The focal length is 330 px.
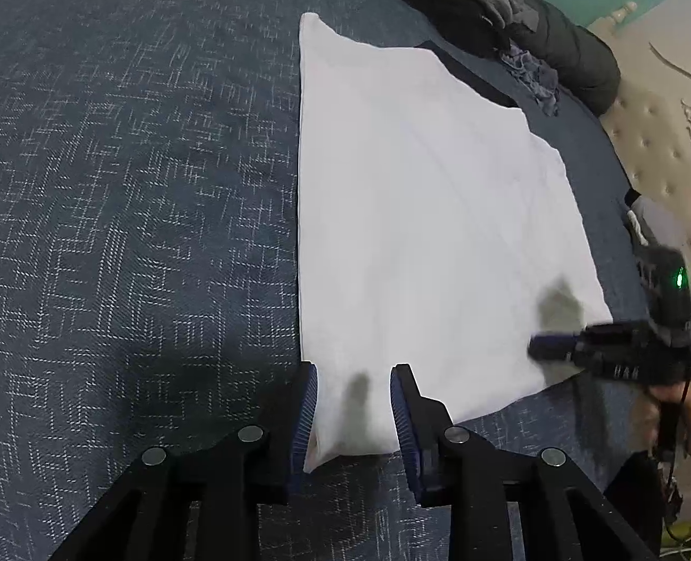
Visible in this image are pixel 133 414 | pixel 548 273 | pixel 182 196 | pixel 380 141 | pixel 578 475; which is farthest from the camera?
pixel 548 273

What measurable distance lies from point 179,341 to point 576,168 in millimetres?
695

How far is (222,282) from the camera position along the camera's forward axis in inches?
5.57

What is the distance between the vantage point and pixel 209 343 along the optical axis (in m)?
0.132

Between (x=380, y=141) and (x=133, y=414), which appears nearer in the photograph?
(x=133, y=414)

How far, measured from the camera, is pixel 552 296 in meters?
0.286

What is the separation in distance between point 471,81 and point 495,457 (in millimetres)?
423

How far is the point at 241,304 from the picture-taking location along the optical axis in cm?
14.4

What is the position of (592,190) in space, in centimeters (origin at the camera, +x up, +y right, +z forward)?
(18.5, 49.7, 50.9)

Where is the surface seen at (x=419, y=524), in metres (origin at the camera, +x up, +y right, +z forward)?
(-0.146, 0.044, 0.154)

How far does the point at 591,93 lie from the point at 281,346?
1.333 m

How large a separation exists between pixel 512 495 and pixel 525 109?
2.015 ft

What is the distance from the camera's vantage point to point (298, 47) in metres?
0.212

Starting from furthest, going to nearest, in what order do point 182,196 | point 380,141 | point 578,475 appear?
point 380,141 → point 182,196 → point 578,475

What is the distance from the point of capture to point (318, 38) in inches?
8.99

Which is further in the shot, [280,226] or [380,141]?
[380,141]

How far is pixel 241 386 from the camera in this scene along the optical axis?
13.4 centimetres

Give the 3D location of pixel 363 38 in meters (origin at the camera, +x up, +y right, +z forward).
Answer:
(0.244, 0.017, 0.266)

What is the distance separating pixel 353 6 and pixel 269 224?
1.079 ft

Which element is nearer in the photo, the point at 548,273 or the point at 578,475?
the point at 578,475

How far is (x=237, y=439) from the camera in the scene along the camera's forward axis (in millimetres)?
76

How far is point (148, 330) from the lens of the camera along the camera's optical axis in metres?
0.119

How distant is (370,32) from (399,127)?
153 millimetres
